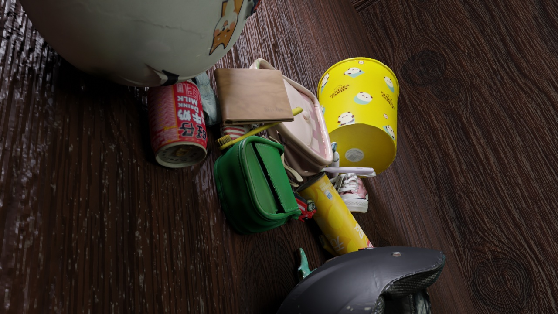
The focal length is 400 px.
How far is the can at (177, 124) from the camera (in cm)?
48.9
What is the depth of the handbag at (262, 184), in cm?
58.3
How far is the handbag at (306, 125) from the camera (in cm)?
76.0
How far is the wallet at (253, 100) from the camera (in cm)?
62.9
